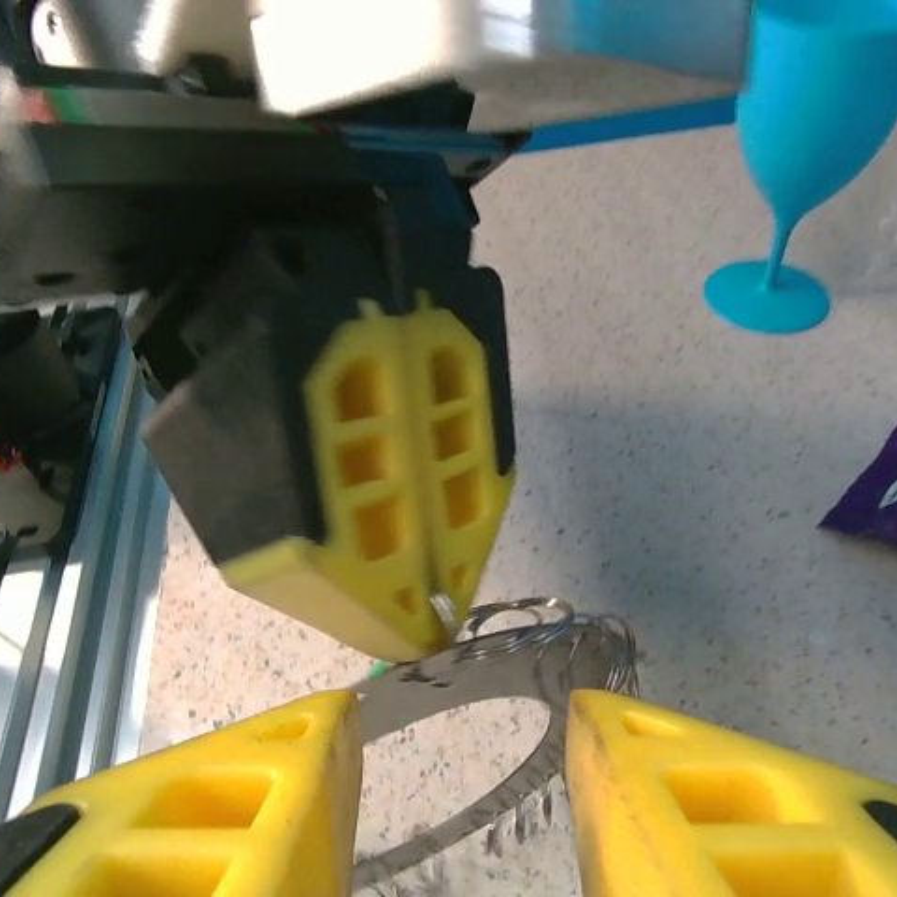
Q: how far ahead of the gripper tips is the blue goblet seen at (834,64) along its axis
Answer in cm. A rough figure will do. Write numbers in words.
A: twenty-nine centimetres
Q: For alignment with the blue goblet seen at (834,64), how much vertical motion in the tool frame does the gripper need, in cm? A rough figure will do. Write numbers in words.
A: up by nine centimetres
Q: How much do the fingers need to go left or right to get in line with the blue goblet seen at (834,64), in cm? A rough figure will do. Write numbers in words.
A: right by sixteen centimetres
